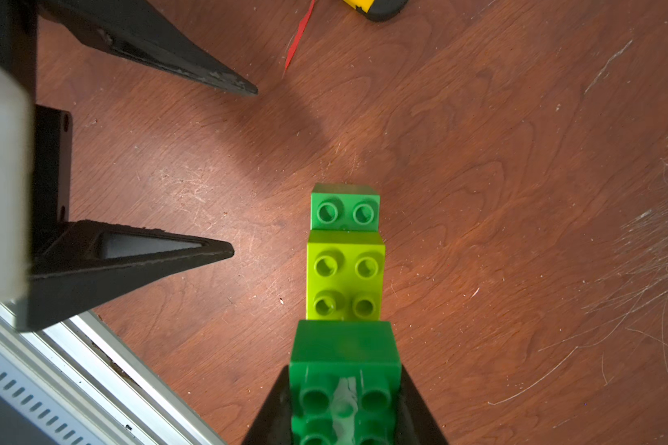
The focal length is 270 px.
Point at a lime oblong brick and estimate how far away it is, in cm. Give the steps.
Location: (346, 255)
Endpoints: (306, 274), (383, 277)
Apparent size = √((383 − 306)² + (277 − 274)²) = 77 px
Actual size ≈ 2.9 cm
Distance = focal length × actual size ÷ apparent size = 270 × 2.9 ÷ 77 = 10.2 cm
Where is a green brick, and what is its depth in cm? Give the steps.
Location: (346, 364)
Endpoints: (291, 389), (398, 391)
Apparent size = √((398 − 291)² + (391 − 389)²) = 107 px
Actual size ≈ 3.2 cm
Distance = focal length × actual size ÷ apparent size = 270 × 3.2 ÷ 107 = 8.1 cm
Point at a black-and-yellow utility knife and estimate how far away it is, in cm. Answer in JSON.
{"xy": [378, 1], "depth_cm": 21.0}
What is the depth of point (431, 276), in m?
0.28
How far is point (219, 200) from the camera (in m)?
0.25
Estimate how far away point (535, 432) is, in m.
0.35
